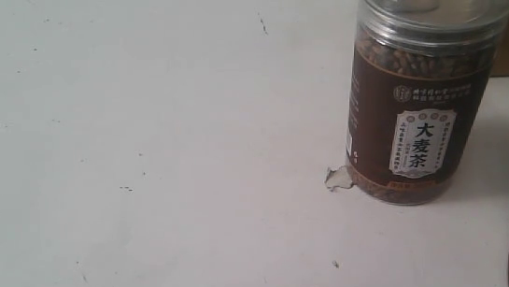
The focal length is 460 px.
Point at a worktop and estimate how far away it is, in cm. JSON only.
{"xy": [140, 141], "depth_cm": 34.1}
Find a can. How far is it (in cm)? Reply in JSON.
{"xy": [421, 102], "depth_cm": 23.3}
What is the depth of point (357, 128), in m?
0.27
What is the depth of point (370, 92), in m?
0.24
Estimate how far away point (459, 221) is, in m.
0.29
